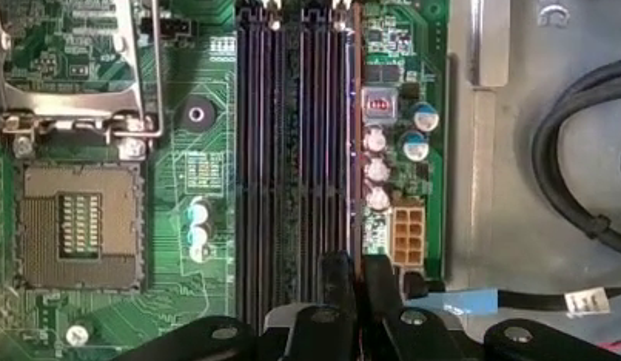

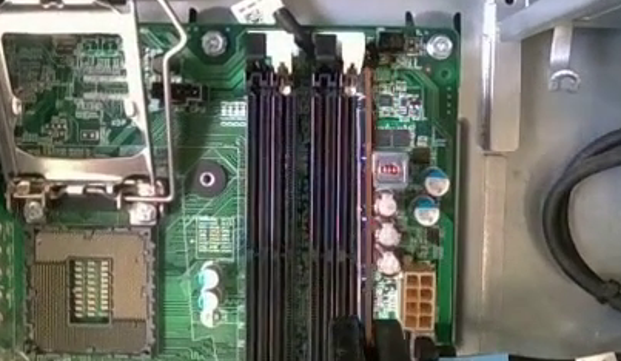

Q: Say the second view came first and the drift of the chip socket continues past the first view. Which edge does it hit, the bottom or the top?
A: The top.
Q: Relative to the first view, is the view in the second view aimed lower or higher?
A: Higher.
